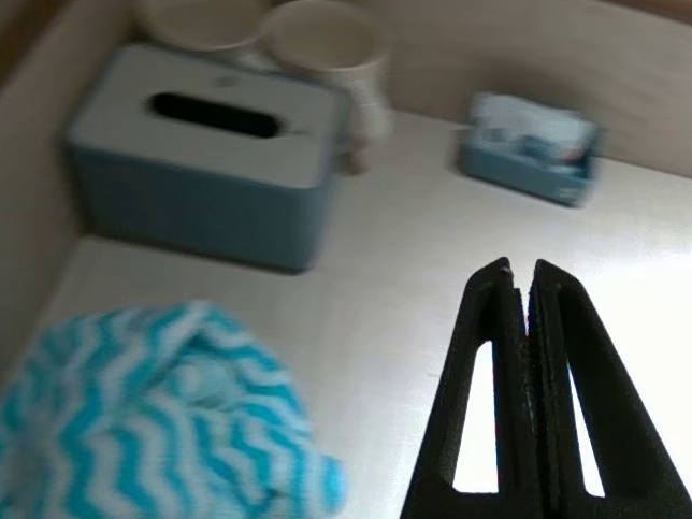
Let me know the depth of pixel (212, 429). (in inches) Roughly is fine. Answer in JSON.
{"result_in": 14}

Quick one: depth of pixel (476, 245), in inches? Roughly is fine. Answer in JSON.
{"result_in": 22}

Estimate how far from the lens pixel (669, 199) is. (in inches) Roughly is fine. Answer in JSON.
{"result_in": 24}

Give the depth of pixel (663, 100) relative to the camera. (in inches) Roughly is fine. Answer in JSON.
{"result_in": 23}

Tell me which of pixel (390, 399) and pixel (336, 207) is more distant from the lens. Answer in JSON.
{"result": "pixel (336, 207)"}

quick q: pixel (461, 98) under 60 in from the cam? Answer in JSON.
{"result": true}

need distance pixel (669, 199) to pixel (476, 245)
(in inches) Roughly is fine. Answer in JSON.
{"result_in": 8}

